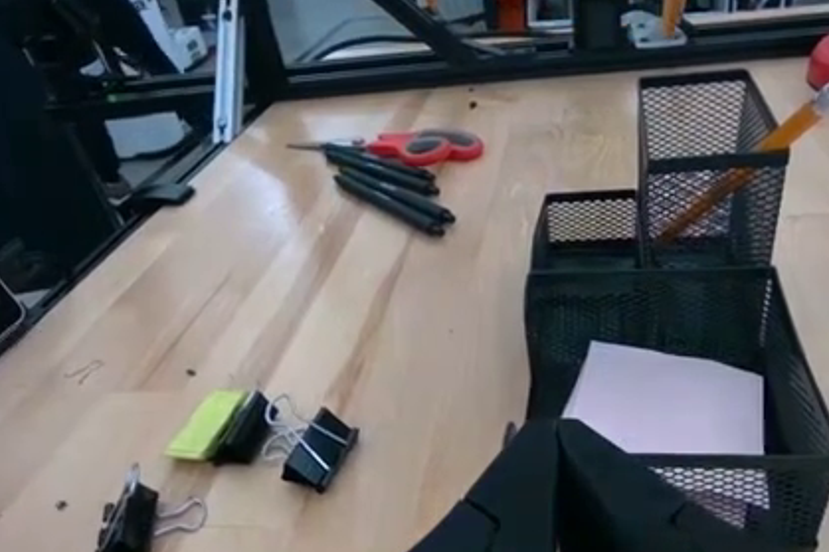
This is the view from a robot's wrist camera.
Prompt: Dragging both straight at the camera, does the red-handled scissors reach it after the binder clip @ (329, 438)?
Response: yes

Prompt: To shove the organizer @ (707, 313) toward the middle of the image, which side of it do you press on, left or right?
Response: right

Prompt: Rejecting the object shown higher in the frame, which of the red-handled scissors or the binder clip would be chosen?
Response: the binder clip

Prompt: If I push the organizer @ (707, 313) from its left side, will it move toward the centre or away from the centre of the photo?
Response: away from the centre

